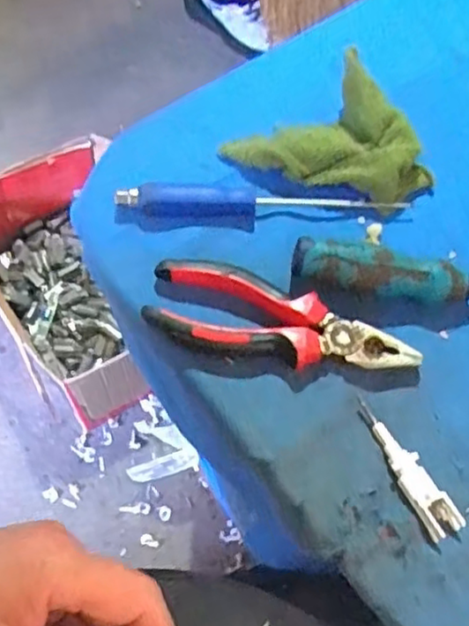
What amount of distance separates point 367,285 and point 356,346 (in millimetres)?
41

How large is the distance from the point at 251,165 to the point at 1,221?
816mm

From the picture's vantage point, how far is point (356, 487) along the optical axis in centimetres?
35.5

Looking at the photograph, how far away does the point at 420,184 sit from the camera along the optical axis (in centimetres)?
46.3

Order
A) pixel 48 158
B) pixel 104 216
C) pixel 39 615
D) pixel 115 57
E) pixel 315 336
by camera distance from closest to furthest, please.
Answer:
pixel 39 615, pixel 315 336, pixel 104 216, pixel 48 158, pixel 115 57

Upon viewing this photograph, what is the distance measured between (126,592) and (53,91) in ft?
4.282

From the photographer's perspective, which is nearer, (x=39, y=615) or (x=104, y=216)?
(x=39, y=615)

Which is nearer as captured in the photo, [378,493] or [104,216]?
[378,493]

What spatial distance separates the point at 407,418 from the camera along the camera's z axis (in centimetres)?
38.1

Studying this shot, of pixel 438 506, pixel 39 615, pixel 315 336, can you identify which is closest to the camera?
pixel 39 615

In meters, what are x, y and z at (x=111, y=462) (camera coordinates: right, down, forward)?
(-0.191, 0.231, 1.013)

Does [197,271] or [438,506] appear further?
[197,271]

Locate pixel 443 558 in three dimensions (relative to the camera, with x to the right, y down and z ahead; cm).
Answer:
(10.8, 12.6, 34.1)

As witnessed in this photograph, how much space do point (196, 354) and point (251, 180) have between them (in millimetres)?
137

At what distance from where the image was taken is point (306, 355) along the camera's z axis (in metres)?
0.384

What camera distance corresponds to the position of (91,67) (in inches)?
57.00

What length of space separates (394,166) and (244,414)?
7.42 inches

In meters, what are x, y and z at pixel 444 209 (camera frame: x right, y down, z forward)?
(0.142, -0.069, 0.465)

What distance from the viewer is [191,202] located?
439mm

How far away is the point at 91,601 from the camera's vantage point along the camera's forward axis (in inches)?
9.89

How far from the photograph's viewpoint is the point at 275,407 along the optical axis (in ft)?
1.254

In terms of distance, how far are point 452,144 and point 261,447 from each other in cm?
25.8

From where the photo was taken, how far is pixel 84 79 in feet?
4.669
